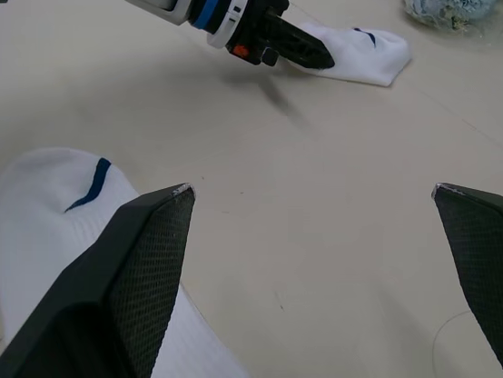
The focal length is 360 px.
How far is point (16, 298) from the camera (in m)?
0.172
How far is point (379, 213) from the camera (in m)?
0.223
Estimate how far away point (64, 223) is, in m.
0.203
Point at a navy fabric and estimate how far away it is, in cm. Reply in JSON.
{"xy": [103, 164], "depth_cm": 23.1}
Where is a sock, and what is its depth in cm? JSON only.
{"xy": [60, 195], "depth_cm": 21.7}
